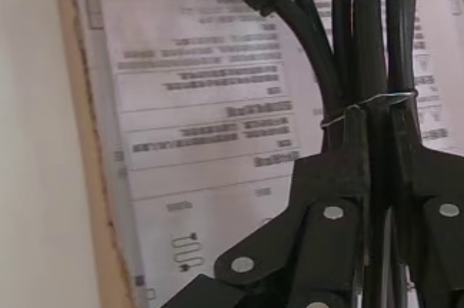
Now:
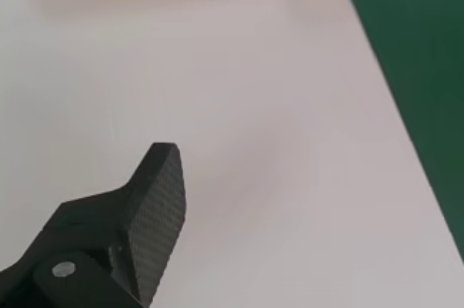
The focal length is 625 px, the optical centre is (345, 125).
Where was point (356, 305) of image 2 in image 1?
out of view
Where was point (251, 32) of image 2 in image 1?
out of view
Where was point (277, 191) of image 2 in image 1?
out of view
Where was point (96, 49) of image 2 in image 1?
out of view
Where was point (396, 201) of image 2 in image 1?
out of view
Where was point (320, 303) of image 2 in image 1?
out of view
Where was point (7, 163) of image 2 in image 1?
out of view
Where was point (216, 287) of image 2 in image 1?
out of view
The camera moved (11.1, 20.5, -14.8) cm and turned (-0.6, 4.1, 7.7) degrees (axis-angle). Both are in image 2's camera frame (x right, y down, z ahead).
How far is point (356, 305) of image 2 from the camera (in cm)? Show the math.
In image 1: out of view, so can't triangulate
Depth: about 36.8 cm
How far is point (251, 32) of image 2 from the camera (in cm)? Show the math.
In image 1: out of view, so can't triangulate
Depth: about 39.1 cm
